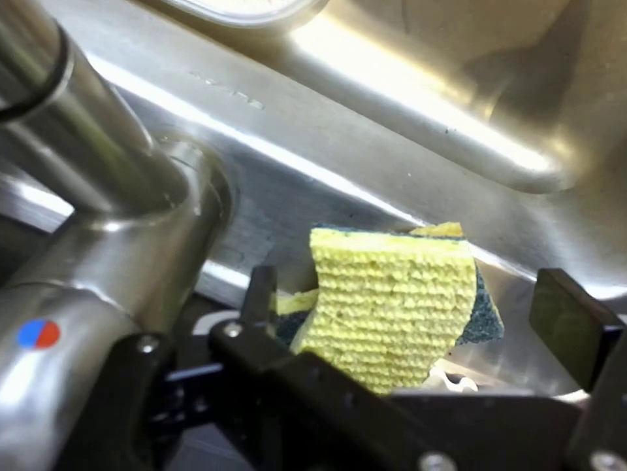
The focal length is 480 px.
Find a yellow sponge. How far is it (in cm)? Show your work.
Location: (396, 297)
Edges: (317, 291), (471, 318)
Size in the image = √((471 - 317)² + (318 - 291)²) = 156 px
Real size ≈ 6.7 cm
Distance = focal length · real size / size in the image = 480 · 6.7 / 156 = 20.6 cm
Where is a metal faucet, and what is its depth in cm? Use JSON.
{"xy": [116, 229], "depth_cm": 15.8}
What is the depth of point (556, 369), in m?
0.283
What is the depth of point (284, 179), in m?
0.223
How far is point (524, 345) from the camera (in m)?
0.272
